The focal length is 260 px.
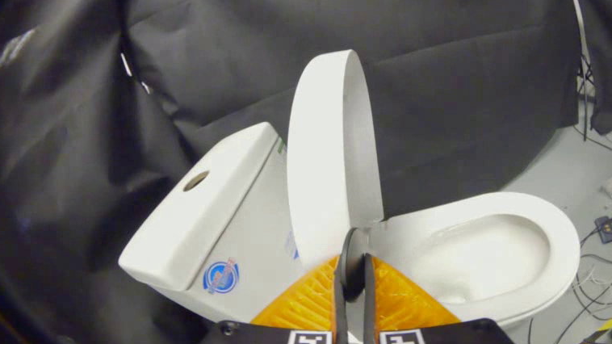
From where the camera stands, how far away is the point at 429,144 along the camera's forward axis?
27.03 inches

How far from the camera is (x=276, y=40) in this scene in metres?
0.54

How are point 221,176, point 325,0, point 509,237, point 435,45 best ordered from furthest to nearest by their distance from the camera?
point 435,45 > point 325,0 > point 509,237 > point 221,176

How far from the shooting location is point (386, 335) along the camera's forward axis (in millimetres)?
67

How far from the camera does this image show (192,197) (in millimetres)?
290

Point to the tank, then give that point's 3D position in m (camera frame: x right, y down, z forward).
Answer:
[216,211], at (-0.097, 0.049, 0.271)

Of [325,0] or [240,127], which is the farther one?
[240,127]

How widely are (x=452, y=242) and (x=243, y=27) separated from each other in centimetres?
71.0

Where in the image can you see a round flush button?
(196, 180)

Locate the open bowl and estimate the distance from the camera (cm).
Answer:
[483,252], 44.0 cm

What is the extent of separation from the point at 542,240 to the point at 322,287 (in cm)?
44.9

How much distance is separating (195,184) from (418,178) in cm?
63.8

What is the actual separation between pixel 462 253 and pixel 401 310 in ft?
1.63

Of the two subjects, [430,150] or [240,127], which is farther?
[430,150]

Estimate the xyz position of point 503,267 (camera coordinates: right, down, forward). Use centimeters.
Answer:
(38.4, 23.7, 39.4)

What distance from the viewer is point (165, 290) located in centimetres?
20.7

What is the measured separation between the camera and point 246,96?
0.60 m

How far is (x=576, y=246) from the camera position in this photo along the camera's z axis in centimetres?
23.5

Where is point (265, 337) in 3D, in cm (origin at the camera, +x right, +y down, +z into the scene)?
(-1.7, 6.1, 7.0)

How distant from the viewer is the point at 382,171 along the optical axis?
72.7cm
